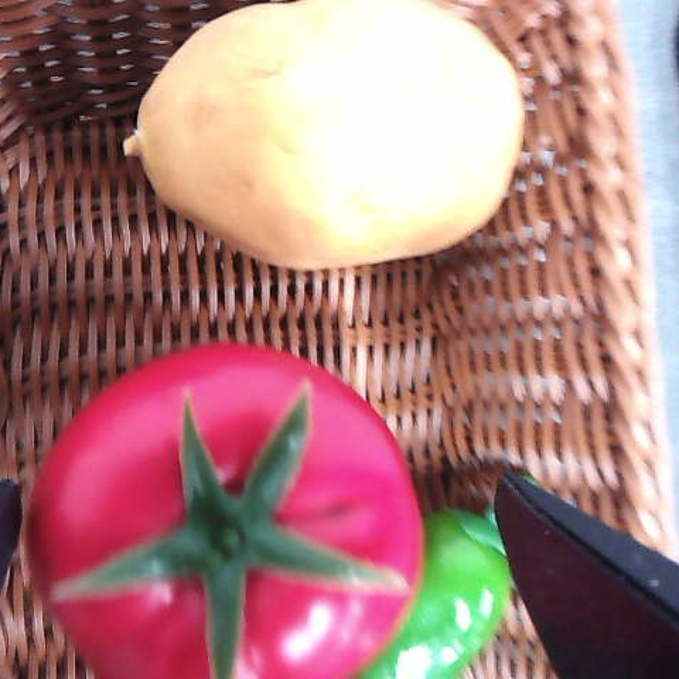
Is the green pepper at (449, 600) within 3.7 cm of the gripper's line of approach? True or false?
false

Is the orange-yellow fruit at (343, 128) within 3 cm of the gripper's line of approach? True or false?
false

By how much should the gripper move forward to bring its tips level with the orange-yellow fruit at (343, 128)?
37 mm

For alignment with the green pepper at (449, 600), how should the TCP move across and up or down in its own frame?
right 47 mm, down 49 mm

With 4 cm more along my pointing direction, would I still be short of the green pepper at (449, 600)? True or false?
false

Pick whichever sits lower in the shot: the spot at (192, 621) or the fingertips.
the spot at (192, 621)

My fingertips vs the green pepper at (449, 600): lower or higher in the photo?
higher

